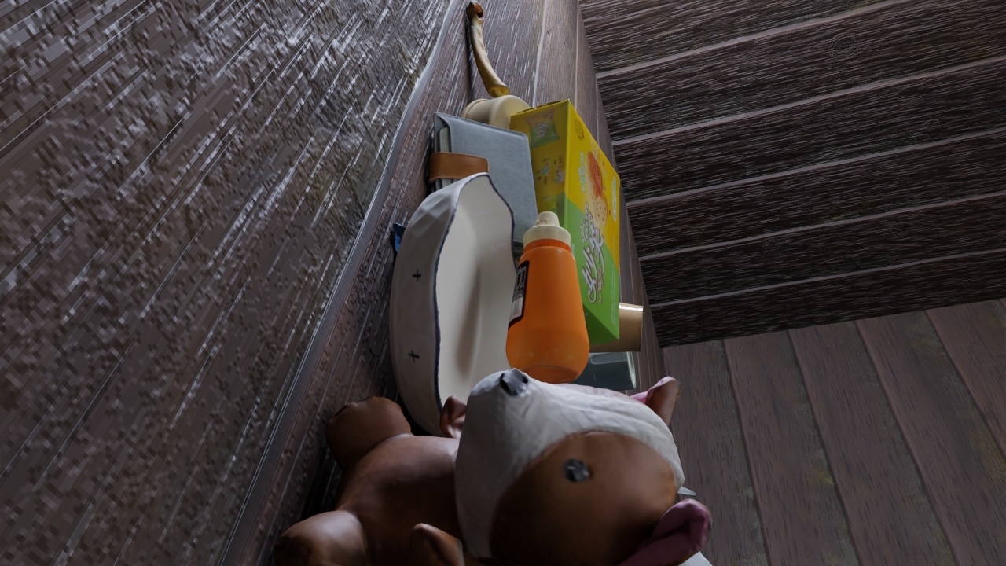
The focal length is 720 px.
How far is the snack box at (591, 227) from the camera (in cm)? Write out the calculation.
Edge pixels: (540, 106), (617, 339)
Physical span ≈ 25.6 cm
Span in pixels = √((617 − 540)² + (339 − 106)²) = 245 px
Distance from the camera = focal length × physical span / span in pixels = 720 × 25.6 / 245 = 75.2 cm
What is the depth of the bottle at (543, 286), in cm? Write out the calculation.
Edge pixels: (556, 214), (531, 376)
Physical span ≈ 13.5 cm
Span in pixels = √((556 − 531)² + (376 − 214)²) = 164 px
Distance from the camera = focal length × physical span / span in pixels = 720 × 13.5 / 164 = 59.3 cm
